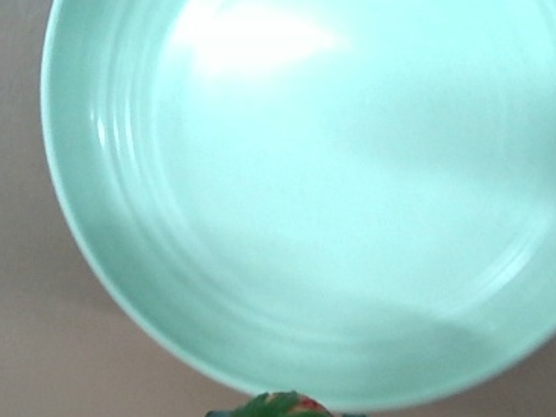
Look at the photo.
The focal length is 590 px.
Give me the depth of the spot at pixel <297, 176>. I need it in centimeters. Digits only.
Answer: 21.7
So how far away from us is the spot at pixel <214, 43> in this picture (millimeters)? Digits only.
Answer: 211
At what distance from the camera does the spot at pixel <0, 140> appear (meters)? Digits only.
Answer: 0.242
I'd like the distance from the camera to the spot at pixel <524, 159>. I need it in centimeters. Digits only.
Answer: 19.7
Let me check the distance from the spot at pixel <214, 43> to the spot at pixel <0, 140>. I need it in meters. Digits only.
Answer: 0.097
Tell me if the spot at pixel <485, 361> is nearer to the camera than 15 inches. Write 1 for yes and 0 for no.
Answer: 1
